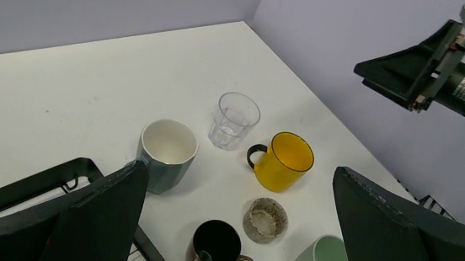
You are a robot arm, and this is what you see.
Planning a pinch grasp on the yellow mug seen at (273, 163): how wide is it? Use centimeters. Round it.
11
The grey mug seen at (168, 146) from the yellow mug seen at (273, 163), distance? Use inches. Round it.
7
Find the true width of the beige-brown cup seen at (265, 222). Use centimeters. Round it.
8
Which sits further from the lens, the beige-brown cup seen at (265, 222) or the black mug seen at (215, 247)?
beige-brown cup
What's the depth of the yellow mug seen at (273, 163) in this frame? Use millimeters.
587
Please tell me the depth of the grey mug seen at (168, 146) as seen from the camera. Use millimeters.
513
